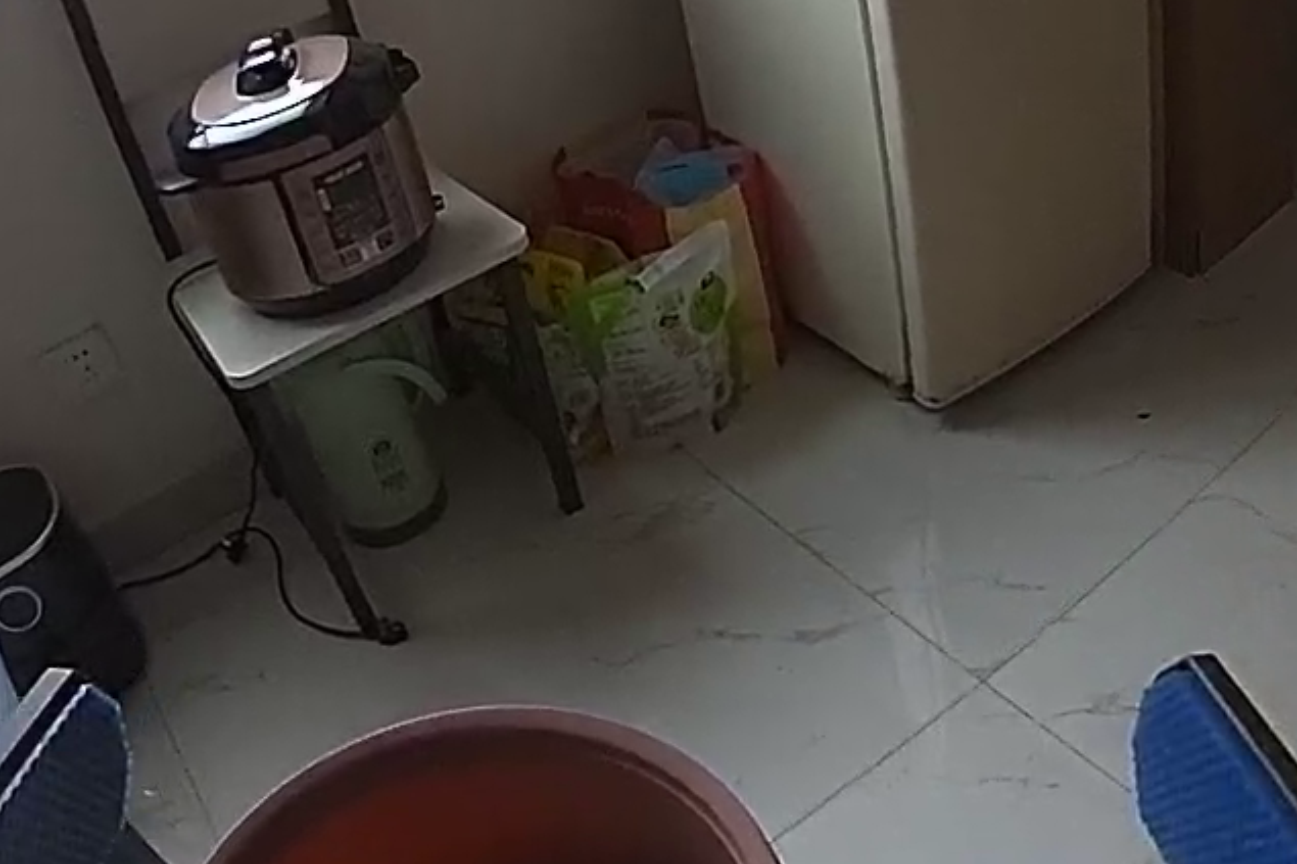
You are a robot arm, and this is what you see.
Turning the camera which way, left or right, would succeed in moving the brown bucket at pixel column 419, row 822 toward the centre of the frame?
left
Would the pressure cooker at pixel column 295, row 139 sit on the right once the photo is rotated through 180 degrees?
yes
